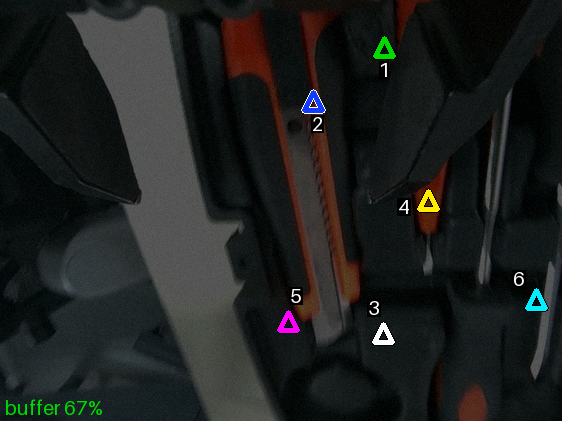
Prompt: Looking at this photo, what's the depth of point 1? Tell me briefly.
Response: Approximately 10.1 cm.

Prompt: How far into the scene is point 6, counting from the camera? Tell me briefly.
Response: Estimated at 13.0 cm.

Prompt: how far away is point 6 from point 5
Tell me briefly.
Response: That's roughly 9.8 cm.

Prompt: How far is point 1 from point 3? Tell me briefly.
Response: That's roughly 11.2 cm.

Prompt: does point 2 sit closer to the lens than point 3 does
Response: yes

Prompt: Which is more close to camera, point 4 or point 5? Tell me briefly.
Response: It's point 4.

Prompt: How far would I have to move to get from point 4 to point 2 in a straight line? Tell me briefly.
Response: Roughly 5.2 cm.

